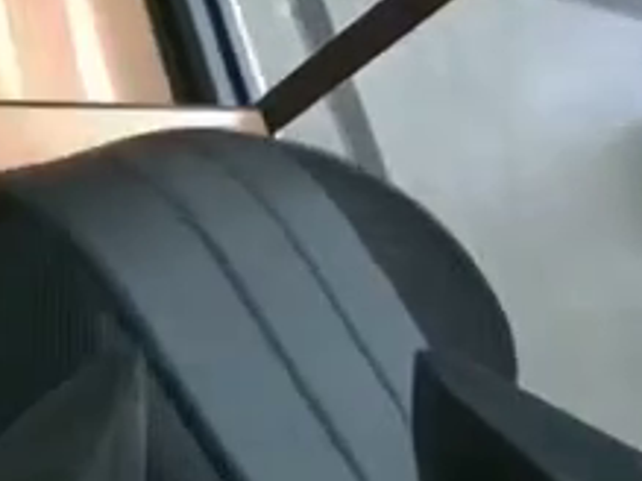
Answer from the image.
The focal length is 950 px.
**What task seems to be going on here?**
The gripper seems to be reaching for or handling a curved grey object, though the exact task isn't clear.

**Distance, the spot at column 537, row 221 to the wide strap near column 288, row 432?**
Straight line: 199 cm.

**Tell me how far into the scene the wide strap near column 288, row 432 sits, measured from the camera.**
Roughly 14 cm from the viewpoint.

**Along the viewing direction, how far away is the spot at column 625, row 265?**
About 224 cm.

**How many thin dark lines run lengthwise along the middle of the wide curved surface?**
Two lines

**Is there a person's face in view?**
No, there isn't.

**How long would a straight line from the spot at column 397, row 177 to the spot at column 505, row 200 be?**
roughly 32 cm

